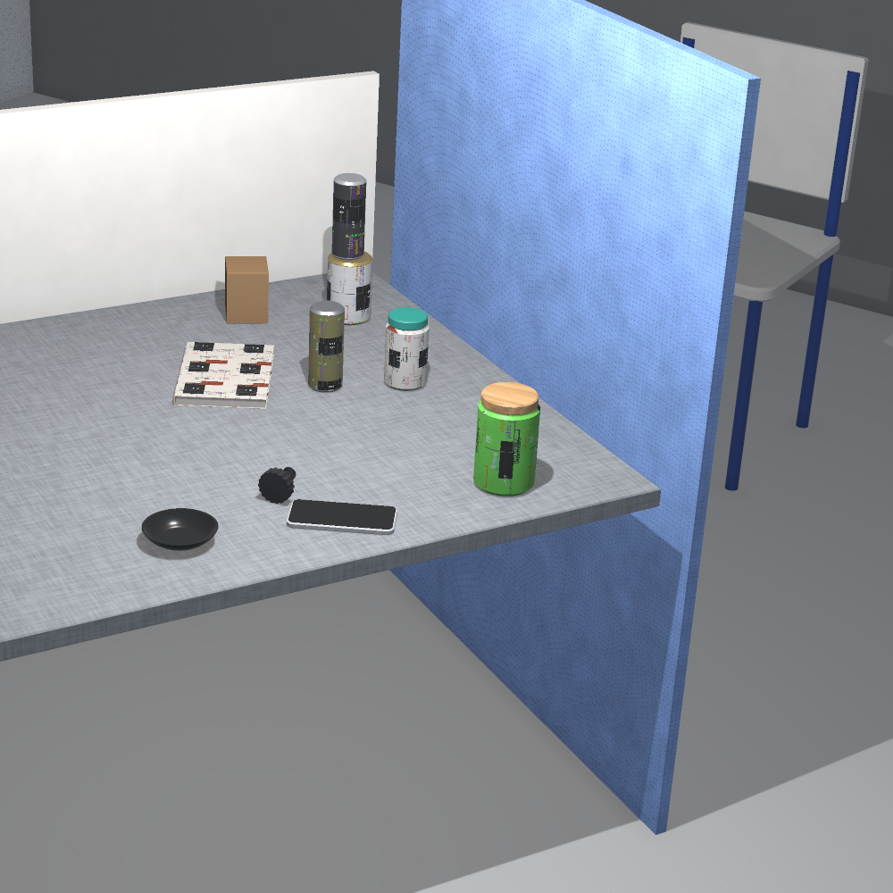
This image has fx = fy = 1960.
How far does the jar at [406, 349] extend at its longest (metres)?
0.13

Check which of the jar at [406, 349] and the bowl is farther from the camera.
jar

i need the depth for the can at [326, 346]
[metres]
2.97

